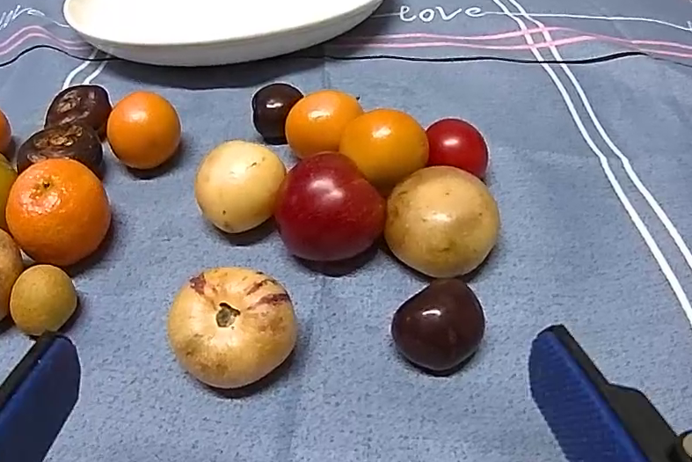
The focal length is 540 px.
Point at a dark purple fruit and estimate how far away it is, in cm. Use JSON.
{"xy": [438, 329], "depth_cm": 16.4}
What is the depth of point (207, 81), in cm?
32.9
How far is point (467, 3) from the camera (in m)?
0.396
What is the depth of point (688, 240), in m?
0.202
